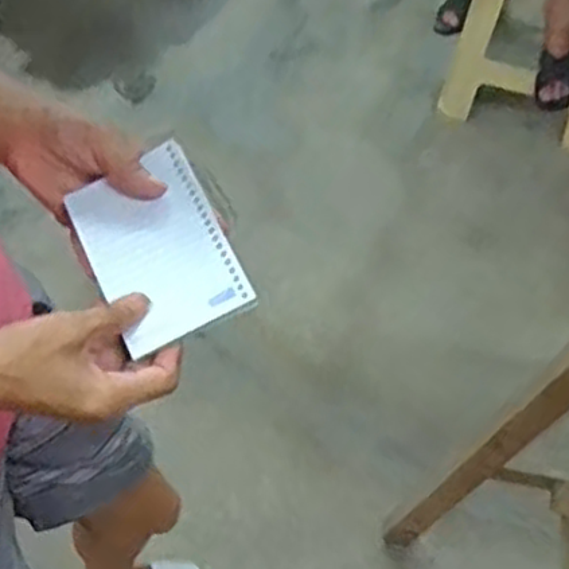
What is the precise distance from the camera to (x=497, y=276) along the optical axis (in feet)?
6.670

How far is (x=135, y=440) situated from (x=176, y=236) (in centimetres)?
43.8

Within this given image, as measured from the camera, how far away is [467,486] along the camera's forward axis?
1.349 meters

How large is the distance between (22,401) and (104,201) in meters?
0.163

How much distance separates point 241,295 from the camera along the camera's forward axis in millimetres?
537

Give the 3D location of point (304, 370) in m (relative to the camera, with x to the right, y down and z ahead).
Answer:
(0.042, 0.193, 1.993)

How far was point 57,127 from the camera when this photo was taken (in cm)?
60.6

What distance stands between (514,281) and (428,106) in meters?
0.865

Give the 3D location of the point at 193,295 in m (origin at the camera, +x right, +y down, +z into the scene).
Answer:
(-0.055, 0.008, 0.542)

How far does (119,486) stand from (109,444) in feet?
0.177

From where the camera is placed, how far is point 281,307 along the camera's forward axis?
224.2 centimetres

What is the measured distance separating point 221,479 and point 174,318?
1275 millimetres

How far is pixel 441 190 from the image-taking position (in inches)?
82.61

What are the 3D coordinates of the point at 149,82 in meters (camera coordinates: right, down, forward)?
(-0.412, -0.601, 2.828)

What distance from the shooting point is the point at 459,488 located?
1.359 m

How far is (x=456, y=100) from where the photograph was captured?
2.459 m

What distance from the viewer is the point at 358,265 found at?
213.8 centimetres

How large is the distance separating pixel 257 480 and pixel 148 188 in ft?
4.010
